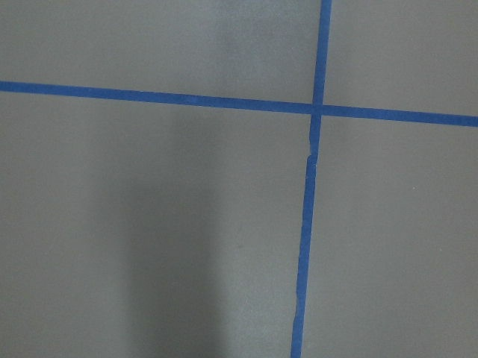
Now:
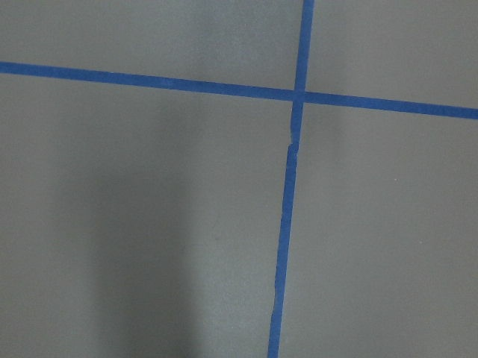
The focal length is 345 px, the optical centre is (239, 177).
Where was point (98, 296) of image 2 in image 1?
[129, 301]
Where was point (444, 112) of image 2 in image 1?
[459, 122]
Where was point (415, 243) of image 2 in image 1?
[435, 250]
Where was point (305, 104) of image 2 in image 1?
[323, 116]
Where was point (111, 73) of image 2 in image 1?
[141, 92]
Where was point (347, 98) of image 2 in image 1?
[364, 110]
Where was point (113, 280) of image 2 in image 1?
[143, 285]
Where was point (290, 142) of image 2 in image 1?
[310, 153]
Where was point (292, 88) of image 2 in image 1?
[310, 102]
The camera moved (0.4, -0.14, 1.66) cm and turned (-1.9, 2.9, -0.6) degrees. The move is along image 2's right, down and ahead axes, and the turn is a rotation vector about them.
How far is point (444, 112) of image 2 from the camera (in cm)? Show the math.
Match in image 1: (459, 122)
Lens distortion: small
Corrected for the turn = (459, 122) rotated by (1.9, -2.9, 0.6) degrees = (437, 114)
Shift in x = 437 − 444 = -7 px, too small to triangulate
Depth by eye ≈ 32.6 cm
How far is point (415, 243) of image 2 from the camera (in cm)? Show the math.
Match in image 1: (435, 250)
Lens distortion: small
Corrected for the turn = (435, 250) rotated by (1.9, -2.9, 0.6) degrees = (411, 238)
Shift in y = 238 − 243 = -5 px, too small to triangulate
Depth by eye ≈ 33.2 cm
